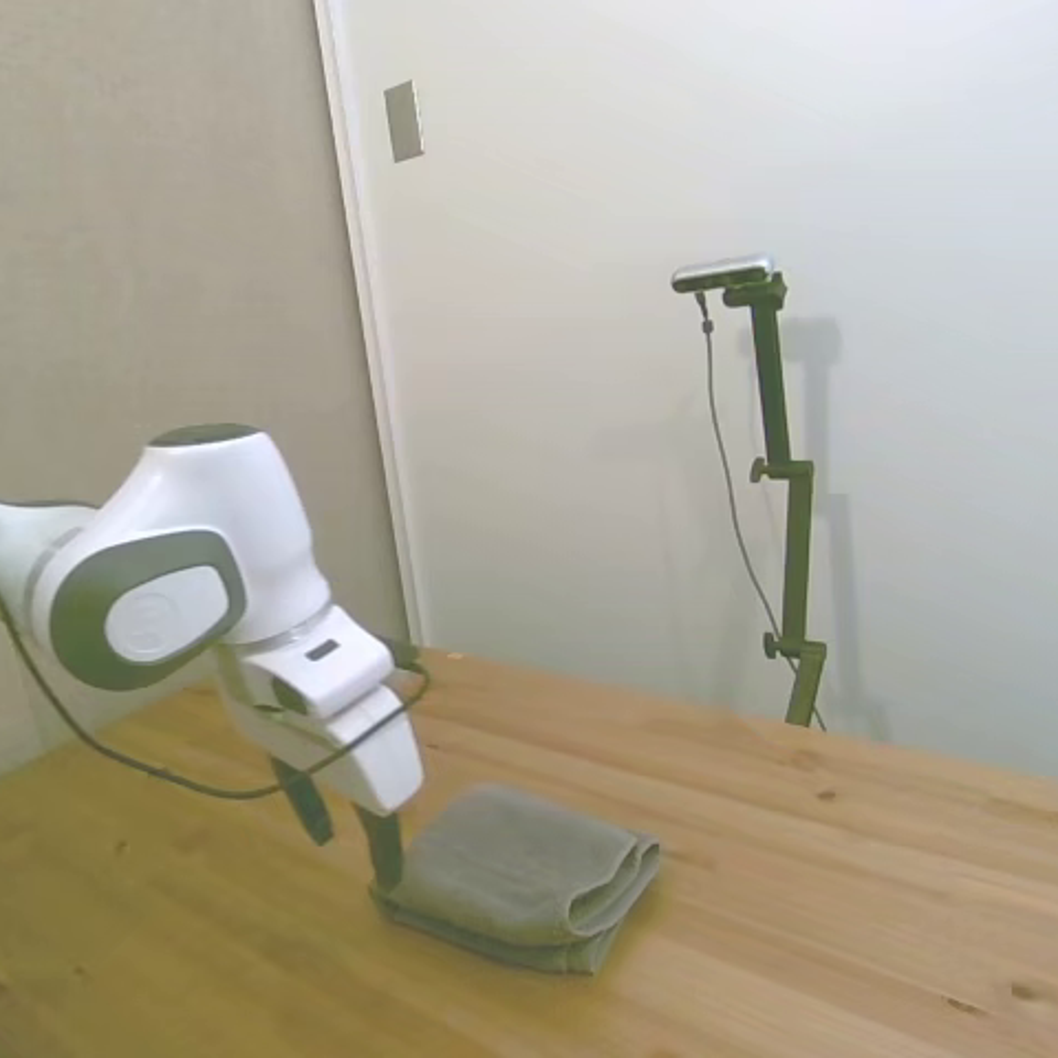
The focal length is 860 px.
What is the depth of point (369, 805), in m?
0.592
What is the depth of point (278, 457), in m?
0.549
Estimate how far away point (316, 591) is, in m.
0.570
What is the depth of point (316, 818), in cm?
69.1
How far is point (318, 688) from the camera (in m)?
0.528
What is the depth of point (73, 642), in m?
0.468
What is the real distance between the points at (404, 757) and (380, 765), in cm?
2.0
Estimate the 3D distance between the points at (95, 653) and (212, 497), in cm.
11.0
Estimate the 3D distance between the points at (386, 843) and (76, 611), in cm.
28.5
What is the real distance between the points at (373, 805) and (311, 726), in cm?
7.1
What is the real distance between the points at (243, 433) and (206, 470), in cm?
3.6
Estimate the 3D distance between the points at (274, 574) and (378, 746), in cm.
12.7
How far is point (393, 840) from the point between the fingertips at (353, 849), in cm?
6.1
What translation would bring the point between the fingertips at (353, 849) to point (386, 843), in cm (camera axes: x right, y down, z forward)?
2.9, -2.3, -5.0
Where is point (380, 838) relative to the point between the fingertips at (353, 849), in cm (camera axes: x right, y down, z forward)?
2.5, -2.9, -5.7
